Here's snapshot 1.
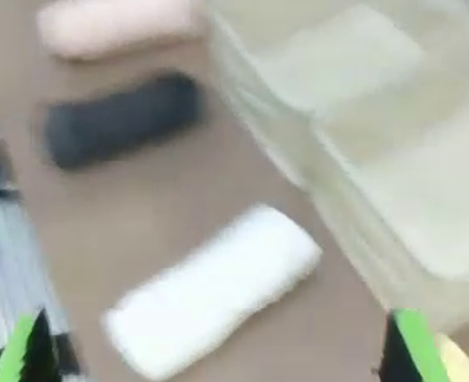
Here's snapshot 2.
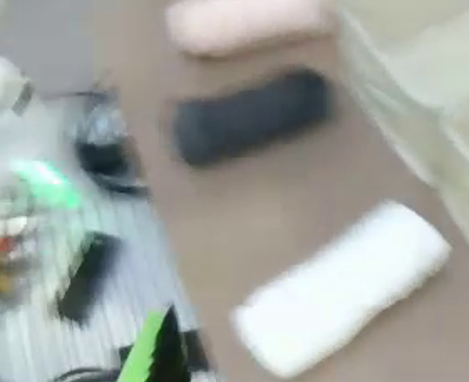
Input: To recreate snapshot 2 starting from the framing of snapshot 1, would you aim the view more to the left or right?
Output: left
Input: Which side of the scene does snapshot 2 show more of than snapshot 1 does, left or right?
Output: left
